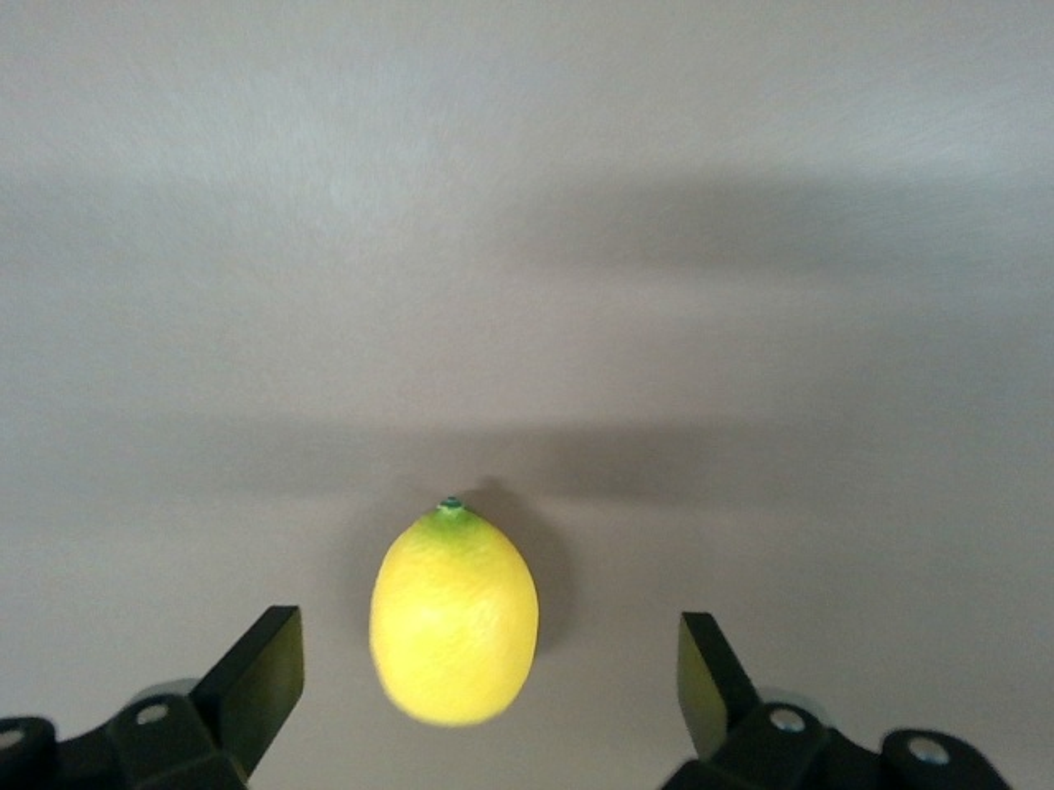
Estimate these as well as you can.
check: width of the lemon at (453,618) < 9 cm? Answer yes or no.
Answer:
yes
